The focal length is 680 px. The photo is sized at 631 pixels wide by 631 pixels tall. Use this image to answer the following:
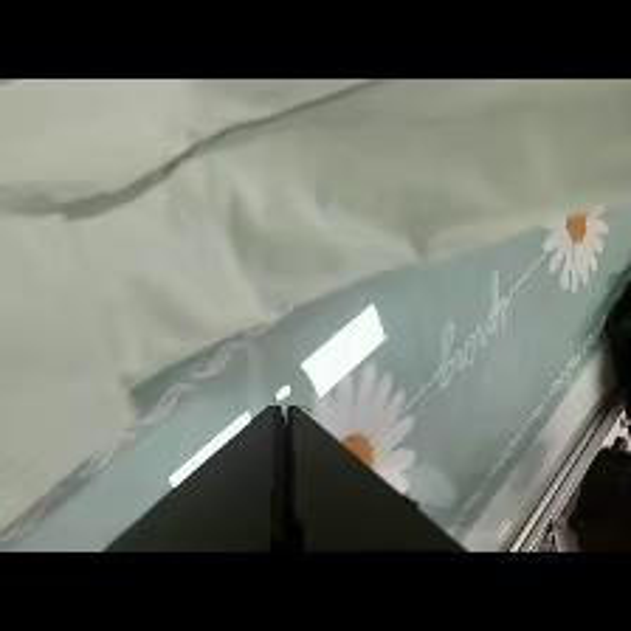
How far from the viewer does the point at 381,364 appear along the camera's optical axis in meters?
0.415

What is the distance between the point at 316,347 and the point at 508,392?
8.33 inches

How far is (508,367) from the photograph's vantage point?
0.516 m

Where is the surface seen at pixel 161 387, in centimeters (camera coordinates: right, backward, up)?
(-6.0, -31.0, -2.8)

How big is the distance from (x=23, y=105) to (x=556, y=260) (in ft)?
1.427

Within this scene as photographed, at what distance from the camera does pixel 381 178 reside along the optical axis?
401 millimetres

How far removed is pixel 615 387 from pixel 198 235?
1.621 feet

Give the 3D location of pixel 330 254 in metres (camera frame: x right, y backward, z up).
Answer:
(0.021, -0.377, 0.040)

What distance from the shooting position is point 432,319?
447 millimetres

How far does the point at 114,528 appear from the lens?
0.299m

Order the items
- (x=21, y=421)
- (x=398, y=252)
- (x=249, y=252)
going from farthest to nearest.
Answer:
1. (x=398, y=252)
2. (x=249, y=252)
3. (x=21, y=421)

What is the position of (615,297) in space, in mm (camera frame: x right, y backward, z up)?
(301, -633, 27)

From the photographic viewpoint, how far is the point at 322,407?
1.256 feet

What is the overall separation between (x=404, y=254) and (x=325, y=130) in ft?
0.318

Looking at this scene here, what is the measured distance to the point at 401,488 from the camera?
0.438 m

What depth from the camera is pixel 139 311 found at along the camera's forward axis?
29.9 centimetres

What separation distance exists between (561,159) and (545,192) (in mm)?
37

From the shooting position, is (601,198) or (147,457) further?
(601,198)

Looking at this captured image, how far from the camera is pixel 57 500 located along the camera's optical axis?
28.0cm

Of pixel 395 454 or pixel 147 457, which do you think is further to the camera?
pixel 395 454

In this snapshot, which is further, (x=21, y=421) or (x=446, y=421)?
(x=446, y=421)

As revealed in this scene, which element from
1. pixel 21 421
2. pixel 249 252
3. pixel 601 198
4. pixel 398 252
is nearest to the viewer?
pixel 21 421

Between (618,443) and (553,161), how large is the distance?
281mm
